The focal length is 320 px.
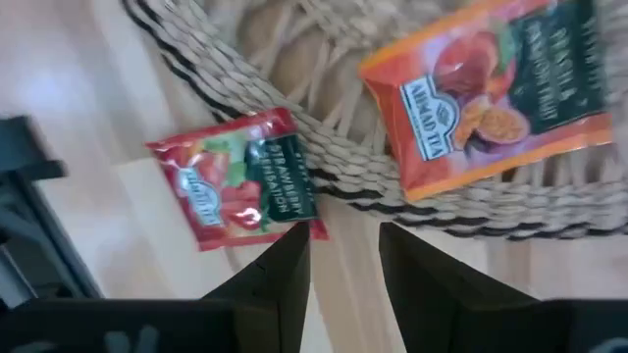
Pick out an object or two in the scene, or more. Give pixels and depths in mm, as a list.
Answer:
- orange sachet (500, 93): 116 mm
- red strawberry sachet (240, 178): 151 mm

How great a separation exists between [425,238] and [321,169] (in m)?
0.061

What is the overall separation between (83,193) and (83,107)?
5.1 centimetres

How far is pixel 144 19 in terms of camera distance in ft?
0.445

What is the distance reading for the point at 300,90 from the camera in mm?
133

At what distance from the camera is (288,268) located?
0.071m

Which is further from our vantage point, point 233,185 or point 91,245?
point 91,245

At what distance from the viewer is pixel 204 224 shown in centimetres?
16.6

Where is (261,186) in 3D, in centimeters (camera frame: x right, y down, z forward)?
(-2.6, 0.3, 15.0)

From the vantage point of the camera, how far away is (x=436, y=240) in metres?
0.153

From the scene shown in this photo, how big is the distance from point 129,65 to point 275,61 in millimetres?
70

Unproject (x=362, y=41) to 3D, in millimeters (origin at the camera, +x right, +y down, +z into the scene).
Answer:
(18, -53, 122)

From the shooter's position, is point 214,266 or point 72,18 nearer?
point 72,18

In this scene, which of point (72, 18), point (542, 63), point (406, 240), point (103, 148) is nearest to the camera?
point (406, 240)

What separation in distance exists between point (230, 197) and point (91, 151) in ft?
0.262

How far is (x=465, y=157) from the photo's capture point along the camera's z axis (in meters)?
0.127

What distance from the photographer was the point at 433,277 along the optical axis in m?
0.067

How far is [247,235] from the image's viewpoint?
16.5 centimetres
